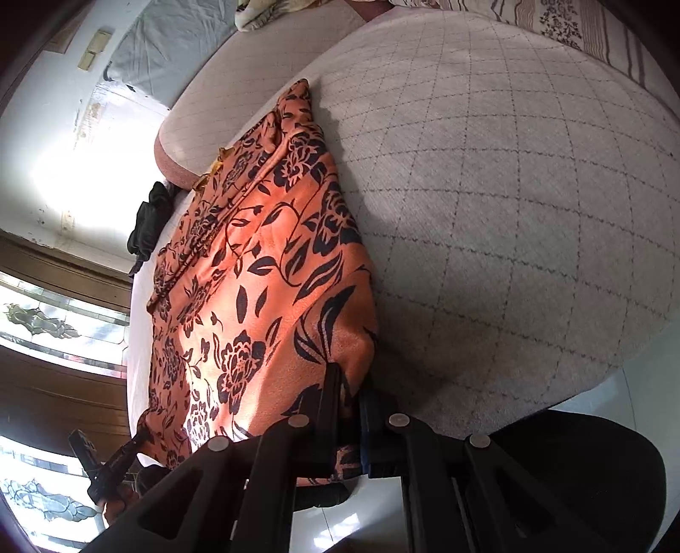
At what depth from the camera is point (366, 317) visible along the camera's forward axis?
0.413 feet

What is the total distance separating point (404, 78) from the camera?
0.190 m

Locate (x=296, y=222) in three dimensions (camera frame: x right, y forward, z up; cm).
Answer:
(-3.9, 20.5, 6.2)

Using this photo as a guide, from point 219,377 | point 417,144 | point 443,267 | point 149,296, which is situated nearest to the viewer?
point 443,267

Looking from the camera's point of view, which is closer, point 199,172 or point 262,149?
point 262,149

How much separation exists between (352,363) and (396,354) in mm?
37

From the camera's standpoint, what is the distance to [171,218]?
63.9 cm

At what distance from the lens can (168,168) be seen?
0.582 m

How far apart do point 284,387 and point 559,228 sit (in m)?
0.164

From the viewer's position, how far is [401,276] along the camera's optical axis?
0.143 meters

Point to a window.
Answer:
(55, 332)

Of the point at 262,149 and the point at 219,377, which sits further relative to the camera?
the point at 262,149

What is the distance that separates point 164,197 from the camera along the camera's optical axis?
630mm

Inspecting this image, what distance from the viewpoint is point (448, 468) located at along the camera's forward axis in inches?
2.47

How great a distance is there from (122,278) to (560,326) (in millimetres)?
1688

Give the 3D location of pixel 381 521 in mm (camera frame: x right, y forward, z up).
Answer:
(104, 537, -636)

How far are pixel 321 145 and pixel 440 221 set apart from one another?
0.153 m

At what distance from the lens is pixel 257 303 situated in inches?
8.18
